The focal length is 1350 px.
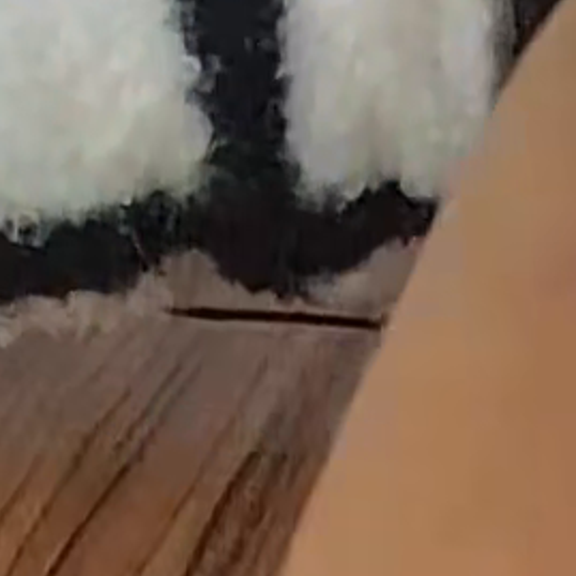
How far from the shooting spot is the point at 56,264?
34.7 centimetres

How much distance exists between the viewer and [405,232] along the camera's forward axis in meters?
0.357

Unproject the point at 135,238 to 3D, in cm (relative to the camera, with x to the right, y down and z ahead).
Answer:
(-3.9, -1.3, 34.4)

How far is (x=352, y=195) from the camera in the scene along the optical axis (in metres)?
0.347

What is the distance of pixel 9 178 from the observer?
0.335m

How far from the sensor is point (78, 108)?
0.335 meters

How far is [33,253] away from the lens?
1.125 ft

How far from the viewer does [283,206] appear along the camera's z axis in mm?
347

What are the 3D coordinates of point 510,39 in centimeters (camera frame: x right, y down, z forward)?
(5.5, -6.1, 33.5)

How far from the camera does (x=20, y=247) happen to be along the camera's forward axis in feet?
1.121

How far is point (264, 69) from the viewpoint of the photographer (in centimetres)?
33.8

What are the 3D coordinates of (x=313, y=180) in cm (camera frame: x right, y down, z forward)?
(0.7, -2.7, 34.4)

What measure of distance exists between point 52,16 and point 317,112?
7.6 centimetres
